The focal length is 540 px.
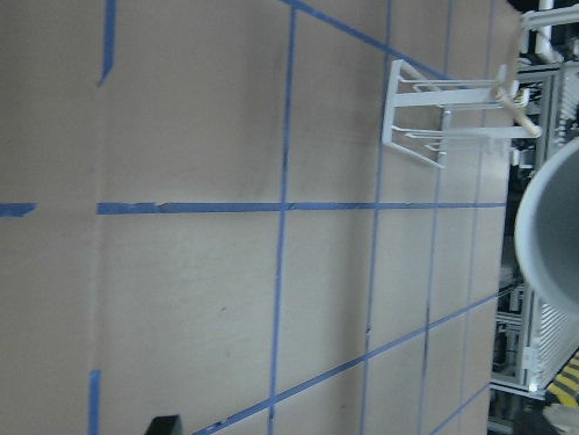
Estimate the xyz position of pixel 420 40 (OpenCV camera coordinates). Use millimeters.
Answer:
(230, -312, 948)

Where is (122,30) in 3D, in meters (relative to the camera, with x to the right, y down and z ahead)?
(-0.157, -0.176, 0.515)

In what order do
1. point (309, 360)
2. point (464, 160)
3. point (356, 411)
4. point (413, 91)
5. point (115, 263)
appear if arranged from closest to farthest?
point (115, 263), point (309, 360), point (356, 411), point (413, 91), point (464, 160)

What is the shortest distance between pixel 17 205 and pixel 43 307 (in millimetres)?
92

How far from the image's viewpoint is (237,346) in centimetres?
66.4

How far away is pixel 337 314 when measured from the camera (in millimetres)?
822

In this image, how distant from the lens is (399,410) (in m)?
1.01

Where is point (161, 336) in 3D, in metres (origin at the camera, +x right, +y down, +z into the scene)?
(-0.136, 0.128, 0.575)

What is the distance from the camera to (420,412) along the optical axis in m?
1.08

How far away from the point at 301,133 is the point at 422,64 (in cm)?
35.8

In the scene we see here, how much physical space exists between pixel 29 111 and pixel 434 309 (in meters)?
0.85

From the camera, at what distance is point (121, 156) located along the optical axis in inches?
20.56

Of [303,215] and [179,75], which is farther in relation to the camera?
[303,215]

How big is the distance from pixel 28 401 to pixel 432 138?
0.80 metres

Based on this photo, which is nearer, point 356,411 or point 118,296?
point 118,296

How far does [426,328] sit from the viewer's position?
105.8cm

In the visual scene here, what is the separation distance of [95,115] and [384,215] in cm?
54.1

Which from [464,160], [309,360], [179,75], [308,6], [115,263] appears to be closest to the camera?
[115,263]

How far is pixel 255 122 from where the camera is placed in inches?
26.07

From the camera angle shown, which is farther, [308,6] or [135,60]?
[308,6]

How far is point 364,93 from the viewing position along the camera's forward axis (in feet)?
2.75

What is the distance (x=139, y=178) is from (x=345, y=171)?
0.36m

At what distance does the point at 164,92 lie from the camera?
0.56 meters
